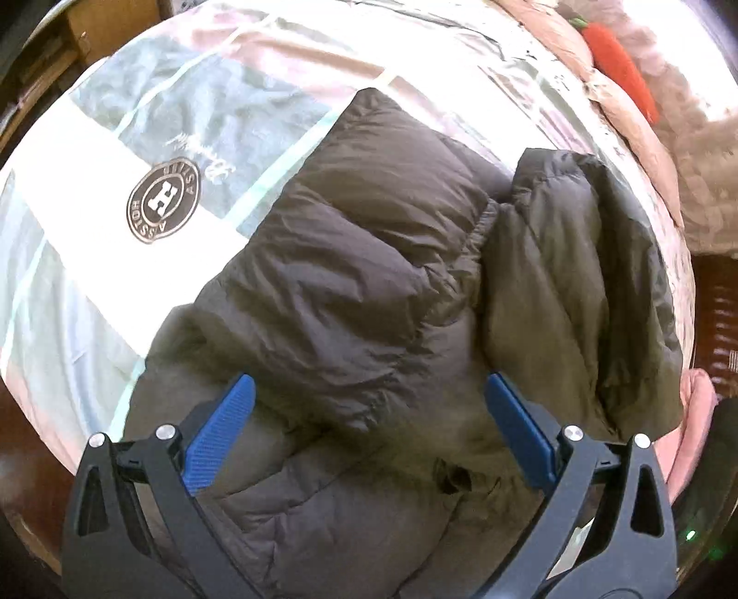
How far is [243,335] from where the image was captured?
16.6 centimetres

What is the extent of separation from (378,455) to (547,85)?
65.7cm

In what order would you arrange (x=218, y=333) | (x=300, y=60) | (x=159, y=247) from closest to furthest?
(x=218, y=333)
(x=159, y=247)
(x=300, y=60)

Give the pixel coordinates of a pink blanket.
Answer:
[692, 428]

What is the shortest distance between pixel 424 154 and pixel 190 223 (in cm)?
20.3

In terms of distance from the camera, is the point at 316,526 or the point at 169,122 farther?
the point at 169,122

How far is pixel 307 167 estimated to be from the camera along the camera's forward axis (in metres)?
0.187

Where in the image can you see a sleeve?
(580, 277)

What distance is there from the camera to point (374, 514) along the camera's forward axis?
0.188 meters

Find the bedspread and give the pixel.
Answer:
(92, 258)

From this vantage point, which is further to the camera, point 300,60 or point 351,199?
point 300,60

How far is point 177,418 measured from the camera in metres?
0.162

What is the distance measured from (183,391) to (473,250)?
0.235 meters

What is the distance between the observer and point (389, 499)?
197 mm

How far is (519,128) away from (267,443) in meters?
0.452

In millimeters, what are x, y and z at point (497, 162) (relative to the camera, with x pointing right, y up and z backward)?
(144, 151, -274)

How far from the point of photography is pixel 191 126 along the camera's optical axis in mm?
213

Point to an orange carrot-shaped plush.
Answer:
(620,64)

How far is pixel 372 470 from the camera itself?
0.203 metres

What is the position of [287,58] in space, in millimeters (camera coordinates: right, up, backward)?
(-98, 282, -241)

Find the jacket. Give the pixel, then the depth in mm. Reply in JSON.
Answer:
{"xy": [369, 286], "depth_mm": 172}

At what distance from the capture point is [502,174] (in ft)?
0.822
